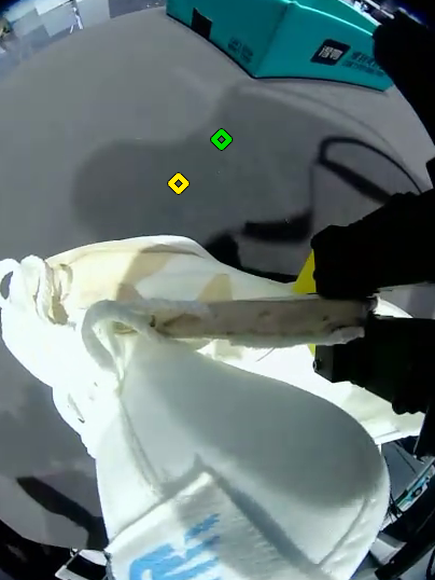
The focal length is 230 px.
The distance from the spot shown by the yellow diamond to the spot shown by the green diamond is 6.9 cm.
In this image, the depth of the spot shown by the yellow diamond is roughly 19.4 cm.
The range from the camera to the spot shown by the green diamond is 19.8 cm.
